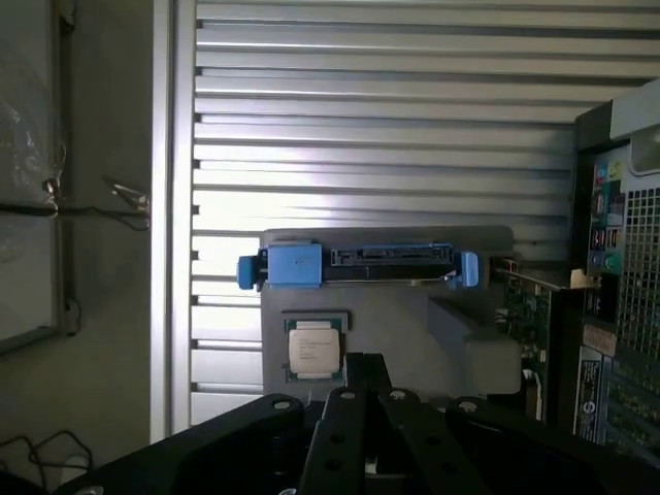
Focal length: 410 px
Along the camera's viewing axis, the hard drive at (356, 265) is 201 mm out.
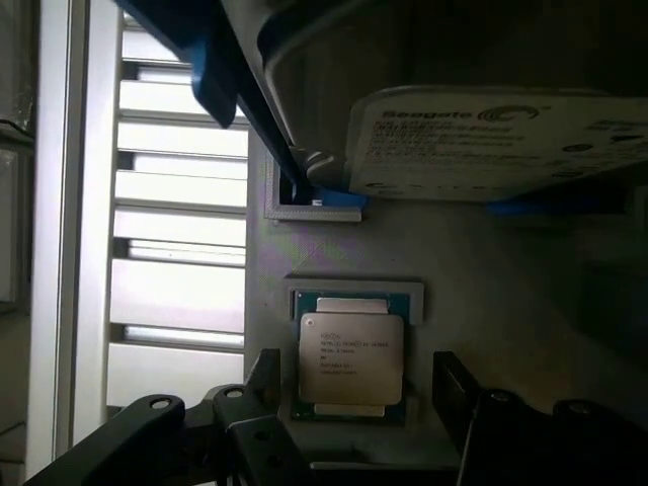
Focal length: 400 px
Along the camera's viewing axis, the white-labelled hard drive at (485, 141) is 71 mm out.
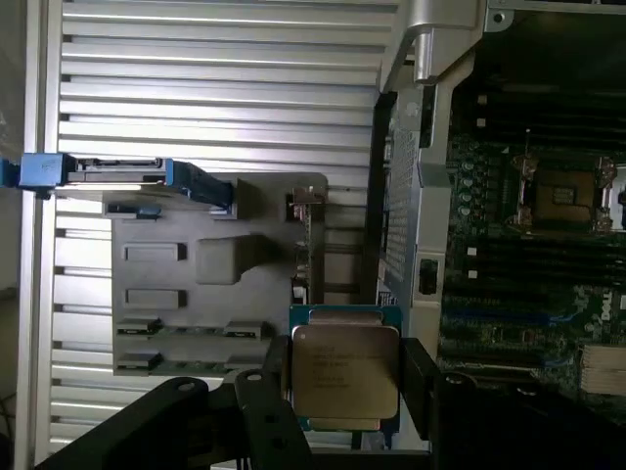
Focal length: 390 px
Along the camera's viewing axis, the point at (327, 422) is 138 mm out.
